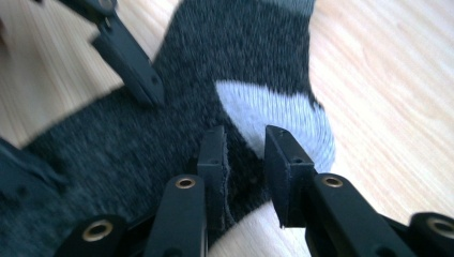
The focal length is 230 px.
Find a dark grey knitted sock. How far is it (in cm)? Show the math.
Pixel: (230, 65)
Opposite edges: (30, 143), (312, 92)
Apparent span = √((312 - 30)² + (143 - 92)²) = 287 px
Actual span ≈ 13.6 cm
Depth = focal length · actual span / apparent span = 230 · 13.6 / 287 = 10.9 cm
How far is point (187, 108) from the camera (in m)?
0.104
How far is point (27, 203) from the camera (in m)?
0.086
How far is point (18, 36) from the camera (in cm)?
14.6
